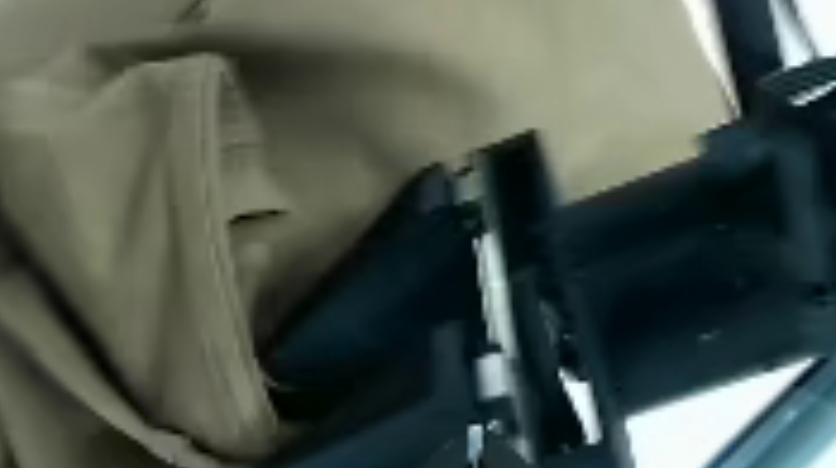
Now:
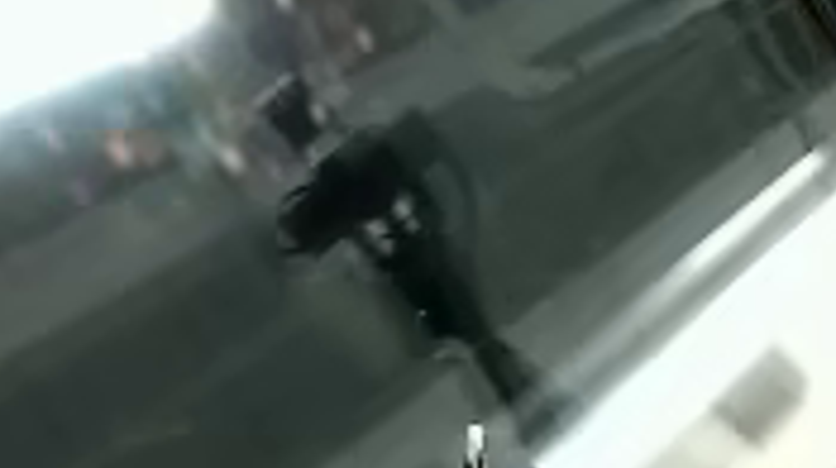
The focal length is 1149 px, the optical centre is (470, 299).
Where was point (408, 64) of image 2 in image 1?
hidden
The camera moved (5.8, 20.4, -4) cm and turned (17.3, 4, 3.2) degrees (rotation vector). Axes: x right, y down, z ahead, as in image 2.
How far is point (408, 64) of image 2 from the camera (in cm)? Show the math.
In image 1: hidden, so can't triangulate
Estimated depth: about 50.5 cm
